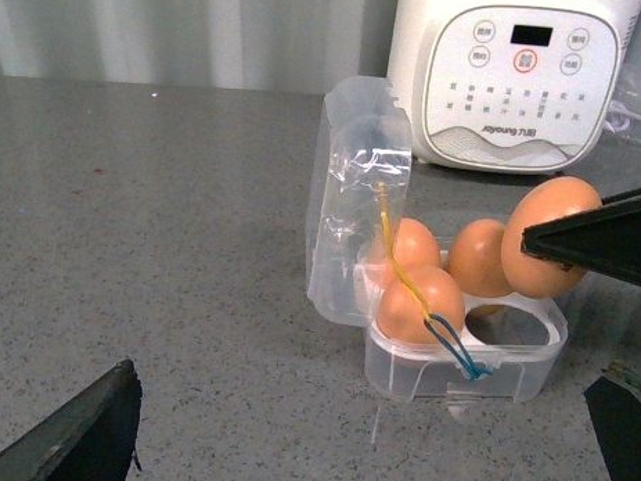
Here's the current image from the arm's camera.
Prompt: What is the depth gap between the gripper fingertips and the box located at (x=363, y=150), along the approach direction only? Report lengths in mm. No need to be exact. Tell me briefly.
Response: 145 mm forward.

